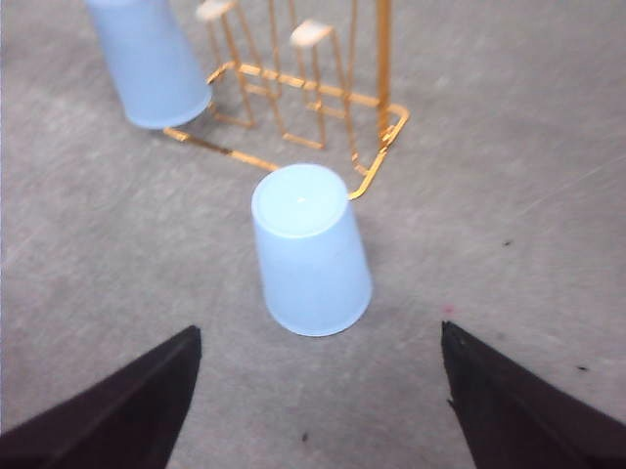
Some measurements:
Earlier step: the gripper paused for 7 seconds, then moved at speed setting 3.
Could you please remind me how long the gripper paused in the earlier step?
7 seconds
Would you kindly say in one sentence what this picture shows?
It shows two upside-down light blue cups and a gold-coloured wire rack on a grey surface, with dark gripper fingers at the bottom edge.
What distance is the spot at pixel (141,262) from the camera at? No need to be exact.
~37 cm
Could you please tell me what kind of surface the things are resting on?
They are on a grey, slightly speckled surface.
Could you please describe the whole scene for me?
Two light blue cups sit upside down, one near the middle of the view and the other at the upper left beside a gold-coloured wire rack. They are on a grey, slightly marked surface. Two dark gripper fingers reach in from the bottom corners.
